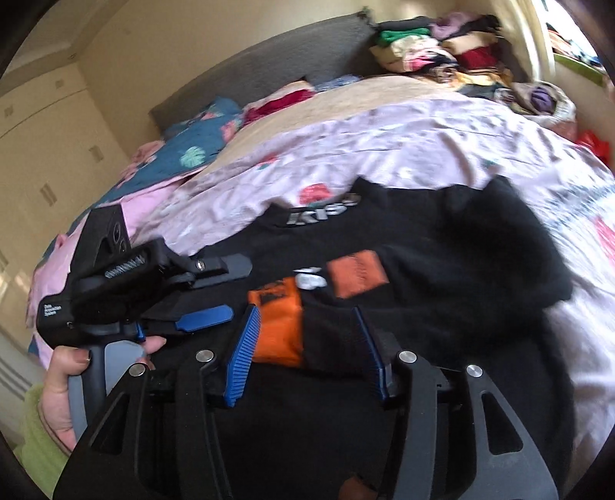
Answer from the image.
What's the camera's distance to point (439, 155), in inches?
12.3 inches.

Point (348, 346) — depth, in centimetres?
16.0 centimetres.

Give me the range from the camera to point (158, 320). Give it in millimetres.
178 millimetres.

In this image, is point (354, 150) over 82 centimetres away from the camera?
No.

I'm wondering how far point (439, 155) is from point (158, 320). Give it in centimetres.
43.2 centimetres.

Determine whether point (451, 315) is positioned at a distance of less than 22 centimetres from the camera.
Yes.

